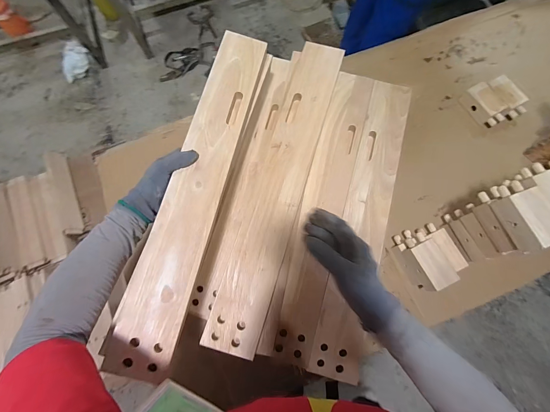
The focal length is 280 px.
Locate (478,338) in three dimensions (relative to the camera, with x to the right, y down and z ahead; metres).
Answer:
(0.912, 0.595, 1.263)

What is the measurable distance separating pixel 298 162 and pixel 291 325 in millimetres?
276

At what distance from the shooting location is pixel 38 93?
62.24 inches

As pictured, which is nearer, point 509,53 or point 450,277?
point 450,277

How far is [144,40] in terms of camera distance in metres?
1.693

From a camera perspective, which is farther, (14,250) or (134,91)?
(134,91)

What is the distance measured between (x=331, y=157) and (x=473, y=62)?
504mm

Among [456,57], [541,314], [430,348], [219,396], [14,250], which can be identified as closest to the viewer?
[430,348]

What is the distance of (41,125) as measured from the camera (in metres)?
1.541

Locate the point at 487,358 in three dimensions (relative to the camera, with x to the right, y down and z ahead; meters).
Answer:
(0.939, 0.673, 1.244)

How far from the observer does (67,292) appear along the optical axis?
329mm

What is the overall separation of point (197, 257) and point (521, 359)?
5.190 feet

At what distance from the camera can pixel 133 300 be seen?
1.241 ft

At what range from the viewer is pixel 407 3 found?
1121 mm

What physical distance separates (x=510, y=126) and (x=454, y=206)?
0.256 meters

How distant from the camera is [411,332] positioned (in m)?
0.324

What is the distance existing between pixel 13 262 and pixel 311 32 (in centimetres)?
184.1

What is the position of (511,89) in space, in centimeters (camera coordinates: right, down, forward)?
(53.8, -26.5, 64.2)

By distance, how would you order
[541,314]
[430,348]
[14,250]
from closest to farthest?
[430,348] → [14,250] → [541,314]

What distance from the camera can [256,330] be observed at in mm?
414

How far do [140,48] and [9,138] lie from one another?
866 mm

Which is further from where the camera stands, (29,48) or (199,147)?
(29,48)

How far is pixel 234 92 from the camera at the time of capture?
0.491m
